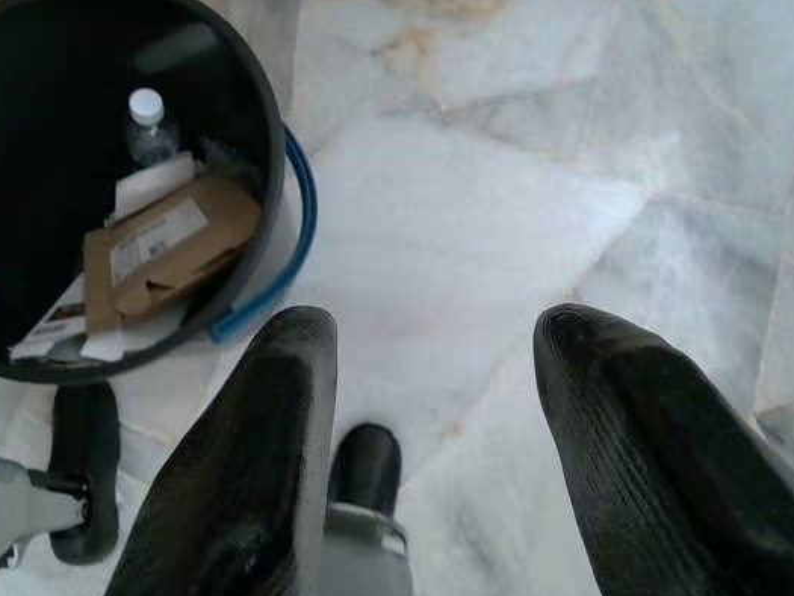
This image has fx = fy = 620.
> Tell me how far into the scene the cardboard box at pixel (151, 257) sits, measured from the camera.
47.9 centimeters
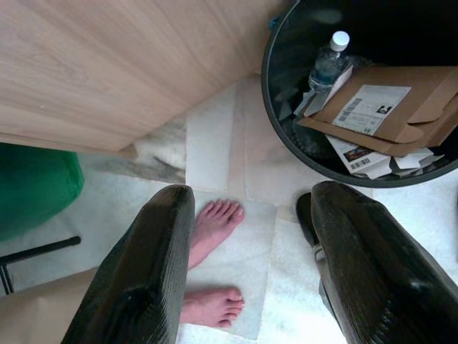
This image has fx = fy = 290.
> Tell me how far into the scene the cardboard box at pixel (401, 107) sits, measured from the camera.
39.5 centimeters
